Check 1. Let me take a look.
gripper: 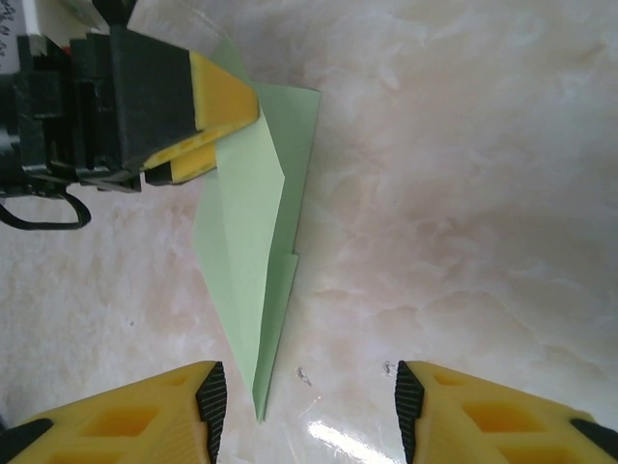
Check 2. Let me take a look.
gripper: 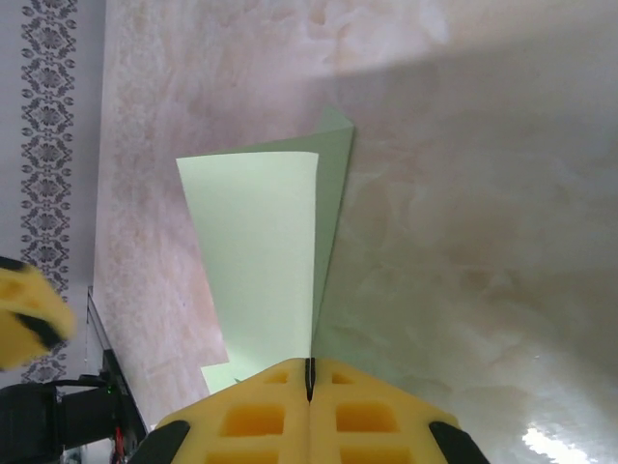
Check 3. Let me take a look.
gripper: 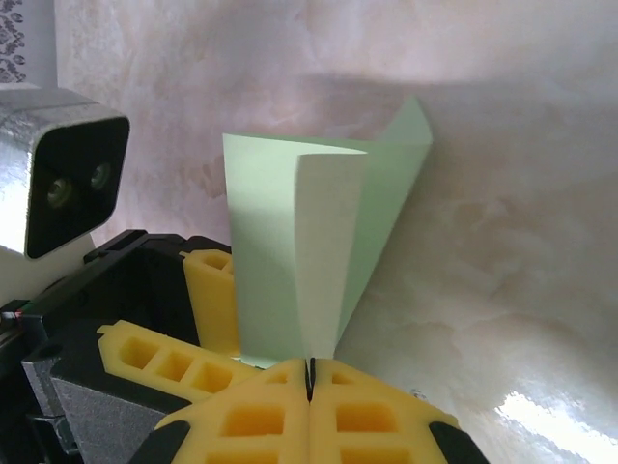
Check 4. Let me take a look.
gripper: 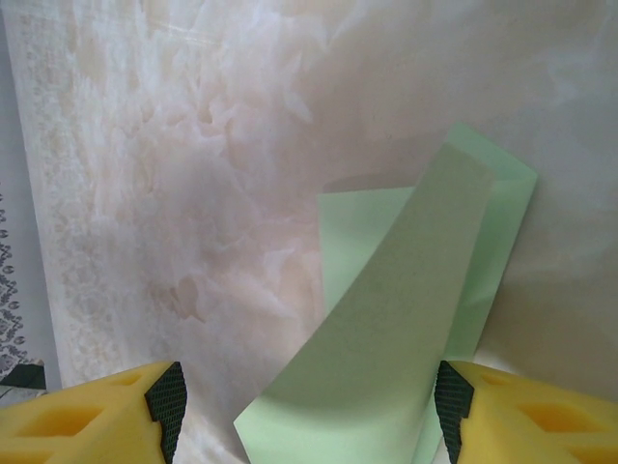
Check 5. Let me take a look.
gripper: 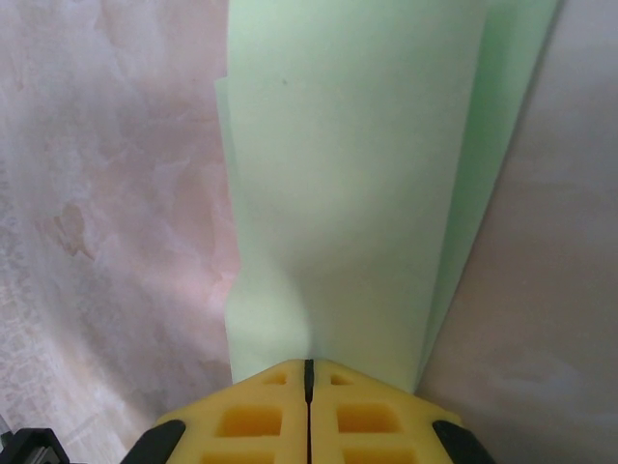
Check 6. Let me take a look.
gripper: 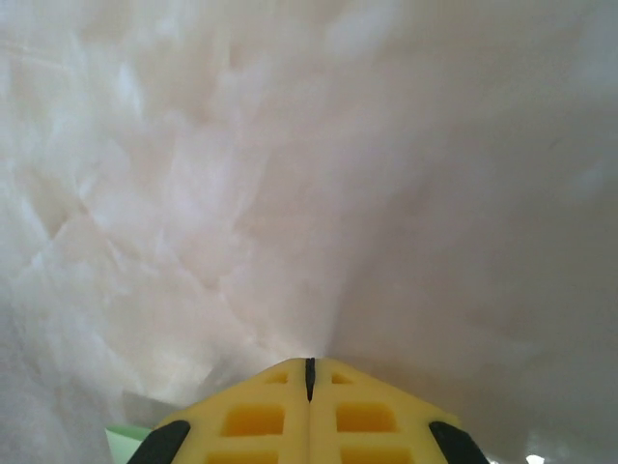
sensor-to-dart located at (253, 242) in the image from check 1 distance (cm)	19.7
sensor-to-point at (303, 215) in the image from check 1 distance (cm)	22.2
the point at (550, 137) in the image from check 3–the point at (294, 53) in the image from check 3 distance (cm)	11.4
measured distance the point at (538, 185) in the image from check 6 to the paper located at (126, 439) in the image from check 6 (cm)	15.2
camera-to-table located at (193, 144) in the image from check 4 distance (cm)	20.0
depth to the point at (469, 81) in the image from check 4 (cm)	9.5
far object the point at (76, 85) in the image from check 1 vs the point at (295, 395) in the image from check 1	point at (295, 395) in the image from check 1
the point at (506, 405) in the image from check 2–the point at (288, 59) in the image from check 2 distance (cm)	17.8
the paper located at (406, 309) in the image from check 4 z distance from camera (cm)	9.0
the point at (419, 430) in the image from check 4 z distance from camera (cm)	10.4
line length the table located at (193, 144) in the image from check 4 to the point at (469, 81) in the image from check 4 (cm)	14.6
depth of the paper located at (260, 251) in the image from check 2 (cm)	14.0
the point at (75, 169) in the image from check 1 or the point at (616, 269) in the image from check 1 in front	point at (616, 269) in the image from check 1
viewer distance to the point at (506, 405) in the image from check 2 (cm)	10.9
